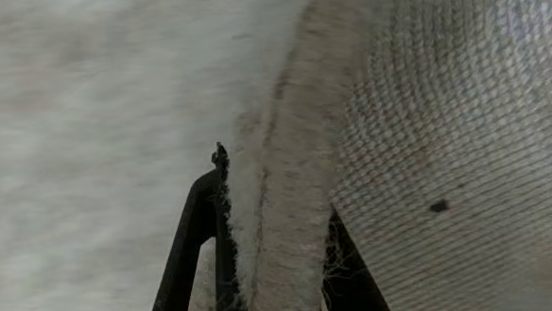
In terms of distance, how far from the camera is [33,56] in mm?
267

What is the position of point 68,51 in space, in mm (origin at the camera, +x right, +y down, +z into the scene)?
(-92, -46, 269)

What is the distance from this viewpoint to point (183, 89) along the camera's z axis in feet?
0.934

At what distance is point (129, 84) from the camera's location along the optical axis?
11.01 inches

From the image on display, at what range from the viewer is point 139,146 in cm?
29.4

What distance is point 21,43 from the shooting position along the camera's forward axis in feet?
0.865

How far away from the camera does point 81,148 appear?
0.952 ft

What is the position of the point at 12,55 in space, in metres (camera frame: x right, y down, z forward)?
(-0.117, -0.045, 0.265)

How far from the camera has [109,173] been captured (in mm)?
298

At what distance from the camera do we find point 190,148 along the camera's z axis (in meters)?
0.299

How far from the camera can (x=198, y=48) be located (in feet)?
0.911

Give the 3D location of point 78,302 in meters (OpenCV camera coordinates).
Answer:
(-0.111, 0.082, 0.330)
